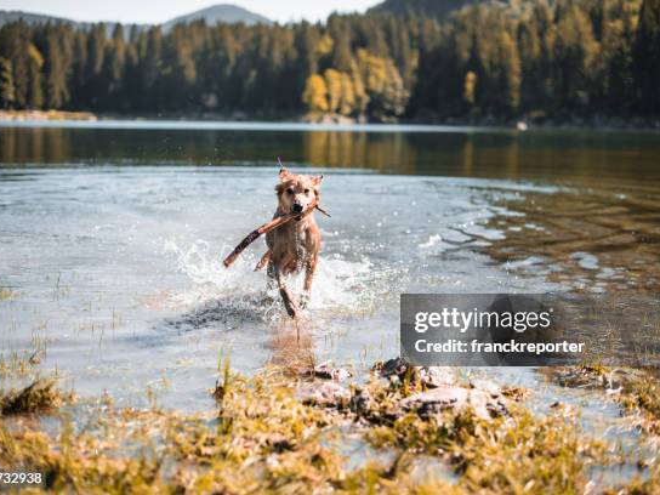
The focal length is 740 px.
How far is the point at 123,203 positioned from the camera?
877 inches

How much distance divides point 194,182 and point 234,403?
23.7 meters

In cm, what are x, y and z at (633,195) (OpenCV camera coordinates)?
(1042, -177, 2517)

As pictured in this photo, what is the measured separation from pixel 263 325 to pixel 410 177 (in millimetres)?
23559

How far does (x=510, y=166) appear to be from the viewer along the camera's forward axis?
39827mm

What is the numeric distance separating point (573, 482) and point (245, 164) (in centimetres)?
3525

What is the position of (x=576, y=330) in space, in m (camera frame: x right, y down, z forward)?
(3.18, 1.07, 9.45)

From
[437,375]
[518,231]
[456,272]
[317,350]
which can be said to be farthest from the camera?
[518,231]

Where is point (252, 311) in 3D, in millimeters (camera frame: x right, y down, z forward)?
(-1088, 900, 10388)

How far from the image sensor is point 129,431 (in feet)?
19.2

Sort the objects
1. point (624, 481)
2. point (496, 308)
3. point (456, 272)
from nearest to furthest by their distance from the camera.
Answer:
point (624, 481) → point (496, 308) → point (456, 272)

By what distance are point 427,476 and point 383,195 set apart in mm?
20552

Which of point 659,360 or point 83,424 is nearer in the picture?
point 83,424

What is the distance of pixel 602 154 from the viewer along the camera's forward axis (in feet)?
169

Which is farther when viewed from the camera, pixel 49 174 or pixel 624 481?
pixel 49 174

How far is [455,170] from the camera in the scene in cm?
3688

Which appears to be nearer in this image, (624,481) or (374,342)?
(624,481)

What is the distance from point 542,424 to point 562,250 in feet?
31.7

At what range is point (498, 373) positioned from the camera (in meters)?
7.76

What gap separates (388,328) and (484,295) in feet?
8.65

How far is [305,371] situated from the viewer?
760 centimetres

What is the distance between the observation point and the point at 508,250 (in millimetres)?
15263

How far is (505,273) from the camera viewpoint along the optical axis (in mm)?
12961
